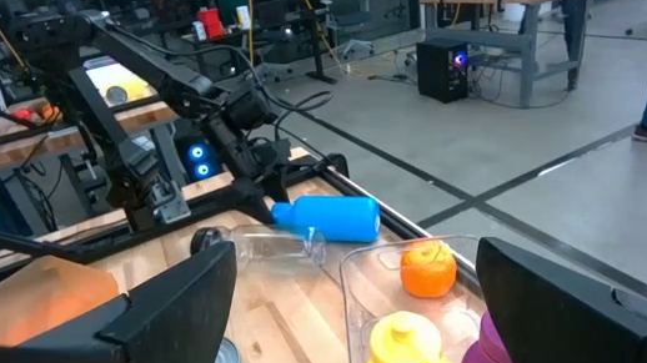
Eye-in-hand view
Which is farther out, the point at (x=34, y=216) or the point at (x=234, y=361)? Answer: The point at (x=34, y=216)
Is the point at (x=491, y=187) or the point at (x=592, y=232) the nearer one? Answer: The point at (x=592, y=232)
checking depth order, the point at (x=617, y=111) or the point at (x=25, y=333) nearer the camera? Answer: The point at (x=25, y=333)
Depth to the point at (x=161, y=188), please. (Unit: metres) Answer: About 0.78 meters
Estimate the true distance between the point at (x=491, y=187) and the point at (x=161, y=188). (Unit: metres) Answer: About 1.89 meters
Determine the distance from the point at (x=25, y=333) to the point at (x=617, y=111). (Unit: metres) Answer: About 3.38 meters
